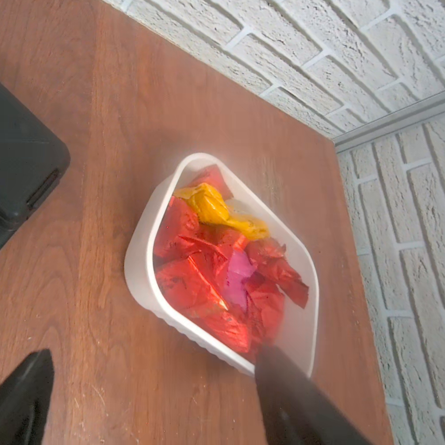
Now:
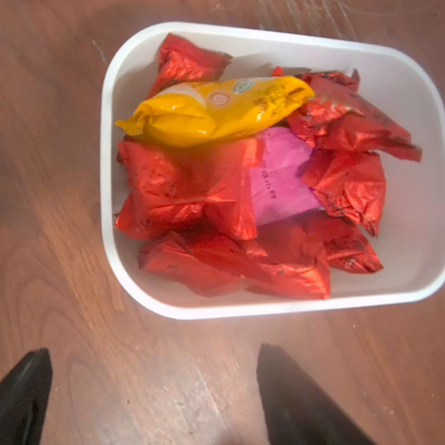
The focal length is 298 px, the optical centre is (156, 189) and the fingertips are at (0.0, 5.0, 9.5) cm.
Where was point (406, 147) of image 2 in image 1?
[303, 290]
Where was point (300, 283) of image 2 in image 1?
[234, 333]
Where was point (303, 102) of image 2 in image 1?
[264, 237]
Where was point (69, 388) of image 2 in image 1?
[40, 341]
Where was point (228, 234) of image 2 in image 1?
[210, 279]
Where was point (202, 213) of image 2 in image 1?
[203, 259]
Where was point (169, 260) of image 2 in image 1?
[174, 274]
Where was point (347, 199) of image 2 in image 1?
[261, 315]
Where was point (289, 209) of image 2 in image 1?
[232, 297]
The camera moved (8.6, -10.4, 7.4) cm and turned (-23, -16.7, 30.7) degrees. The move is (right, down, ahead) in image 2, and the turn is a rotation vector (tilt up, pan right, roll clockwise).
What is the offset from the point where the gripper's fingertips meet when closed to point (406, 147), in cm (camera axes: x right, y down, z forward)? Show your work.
In image 1: (303, 290)
Lens distortion: small, but non-square pixels can throw off triangulation
Depth ≈ 19.4 cm
Right of the camera = (x − centre x) × depth ÷ focal length = (406 − 156) × 19.4 ÷ 298 = 16.3 cm
Down from the camera = (y − centre y) × depth ÷ focal length = (147 − 189) × 19.4 ÷ 298 = -2.7 cm
From the fingertips = (right, down, depth) − fingertips = (16.3, -2.7, 19.4) − (0.0, 5.0, 9.5) = (16.3, -7.7, 9.9) cm
Between the fingers? no
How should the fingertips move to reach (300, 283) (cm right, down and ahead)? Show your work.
In image 1: (234, 333)
Lens distortion: small
Without the rotation = (234, 333) rotated by (23, 16.7, -30.7) degrees = (362, 133)
Parallax in y = 133 − 283 = -150 px
Pixels from centre = 133 − 189 = -56 px
Depth = (focal length × move down − pixels from centre × move ahead) ÷ parallax = (298 × (-10.4) − (-56) × 7.4) ÷ (-150) = (-3099.2 − (-414.4)) ÷ (-150) = -2684.8 ÷ (-150) = 17.9 cm
Right of the camera ≈ 8.7 cm
Down from the camera ≈ 5.3 cm
From the fingertips = (right, down, depth) − fingertips = (8.7, 5.3, 17.9) − (0.0, 5.0, 9.5) = (8.7, 0.3, 8.4) cm
Between the fingers? no
